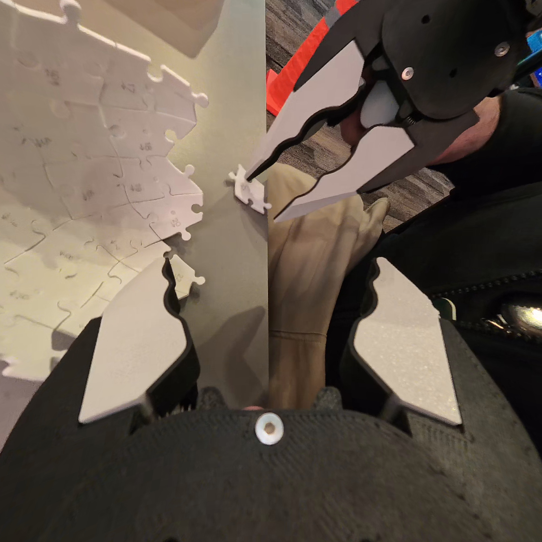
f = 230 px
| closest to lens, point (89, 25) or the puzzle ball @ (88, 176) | the puzzle ball @ (88, 176) |
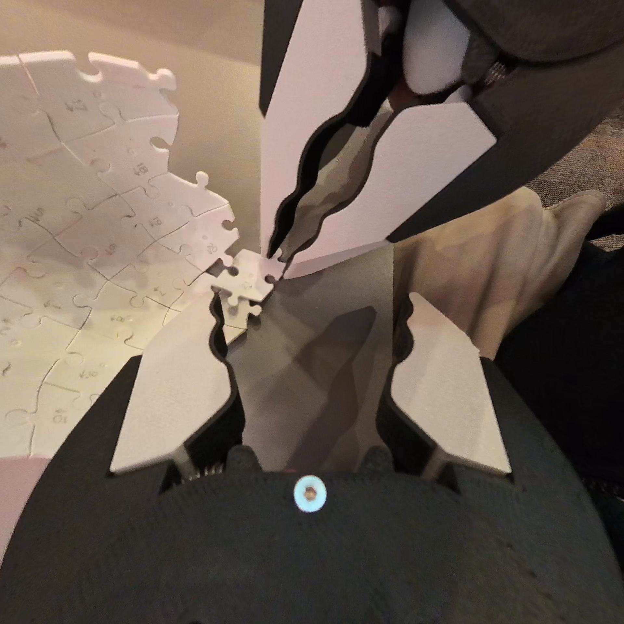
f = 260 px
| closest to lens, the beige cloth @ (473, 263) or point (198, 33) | point (198, 33) |
